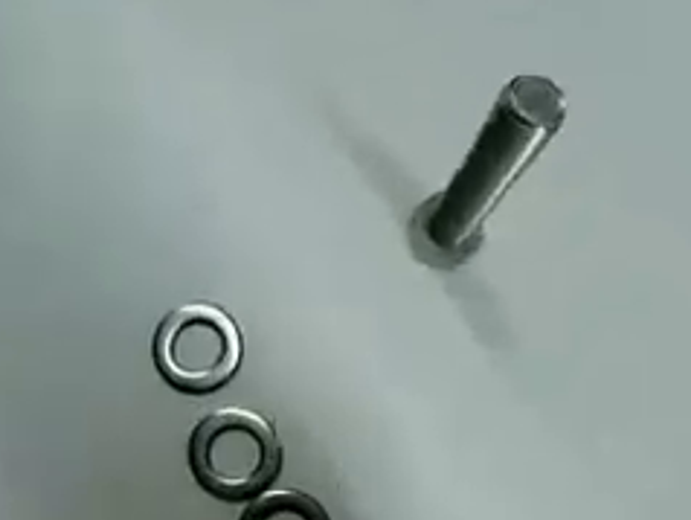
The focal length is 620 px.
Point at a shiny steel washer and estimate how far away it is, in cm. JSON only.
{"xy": [198, 382], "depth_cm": 12.7}
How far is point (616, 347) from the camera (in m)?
0.127
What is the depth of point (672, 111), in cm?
13.6
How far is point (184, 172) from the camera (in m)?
0.135
